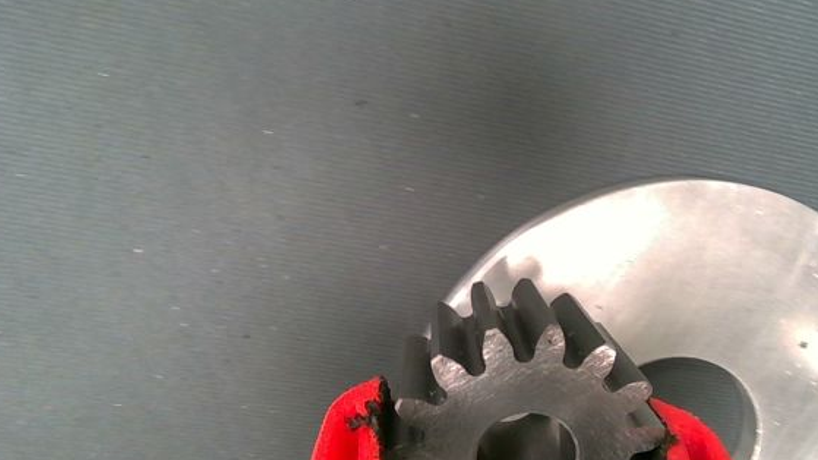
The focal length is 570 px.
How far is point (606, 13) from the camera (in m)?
0.121
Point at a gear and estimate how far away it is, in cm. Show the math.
Pixel: (523, 440)
Opposite edges: (399, 415), (661, 438)
Size in pixels = sqrt((661 - 399)^2 + (438 - 415)^2) = 263 px
Actual size ≈ 3.9 cm
Depth = focal length * actual size / size in pixels = 570 * 3.9 / 263 = 8.5 cm
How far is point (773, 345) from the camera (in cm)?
13.8
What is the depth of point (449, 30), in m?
0.119
